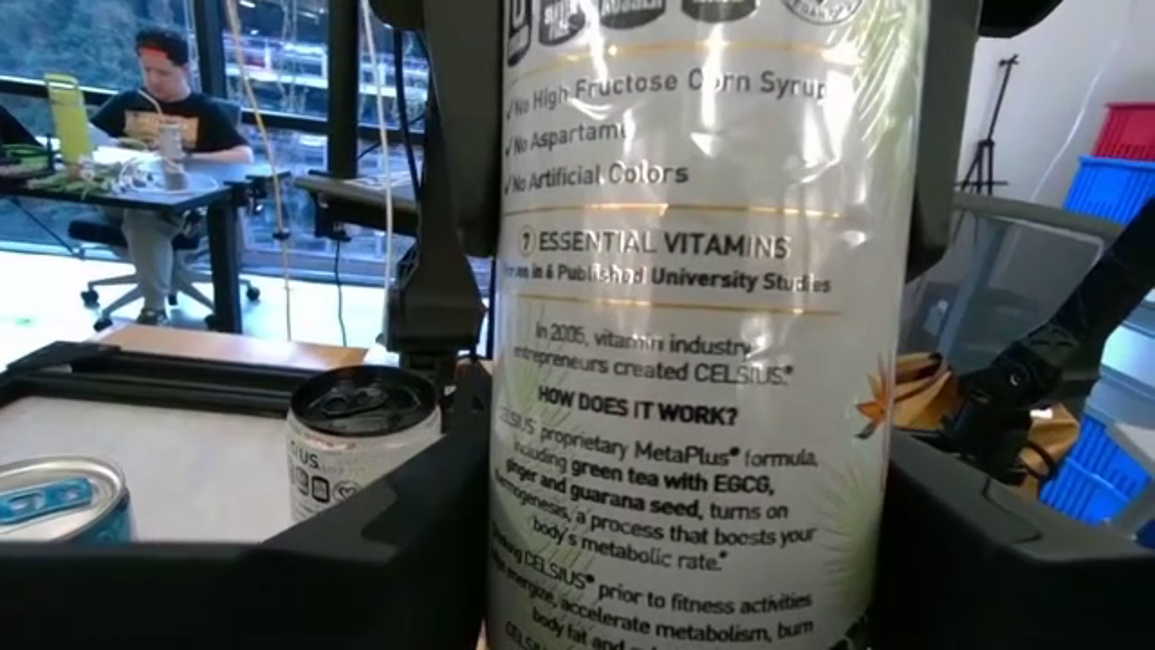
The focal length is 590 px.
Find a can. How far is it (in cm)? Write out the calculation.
Pixel: (363, 408)
Endpoints: (288, 457), (433, 388)
Size in the image = √((433 - 288)² + (457 - 388)²) = 161 px
Actual size ≈ 5.8 cm
Distance from the camera = focal length · actual size / size in the image = 590 · 5.8 / 161 = 21.3 cm
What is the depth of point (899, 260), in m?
0.070
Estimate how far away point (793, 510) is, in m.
0.063
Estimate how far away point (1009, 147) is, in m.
2.960
